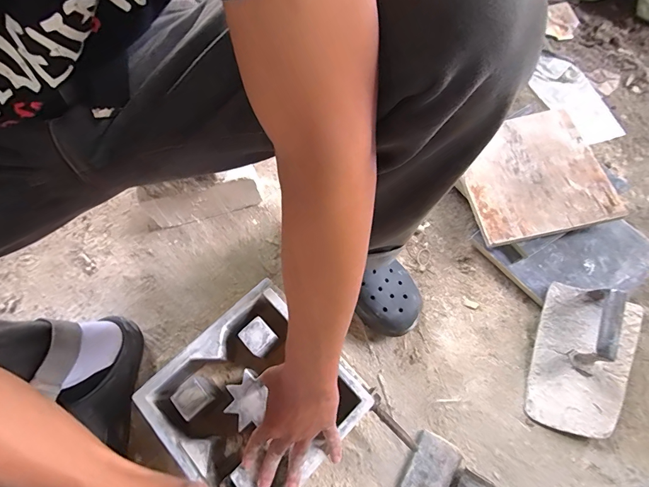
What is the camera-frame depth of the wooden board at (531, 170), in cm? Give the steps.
Edges: (461, 194), (597, 159)
True size across the line of sight ≈ 26.0 cm
Size in pixels = √((597 - 461)² + (194 - 159)²) = 140 px
Focal length ≈ 360 px
Distance = focal length × true size / size in pixels = 360 × 26.0 / 140 = 66.9 cm
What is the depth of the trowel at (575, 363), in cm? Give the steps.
Edges: (599, 290), (564, 432)
True size across the line of sight ≈ 22.9 cm
Size in pixels = √((599 - 564)² + (432 - 290)²) = 146 px
Distance = focal length × true size / size in pixels = 360 × 22.9 / 146 = 56.5 cm
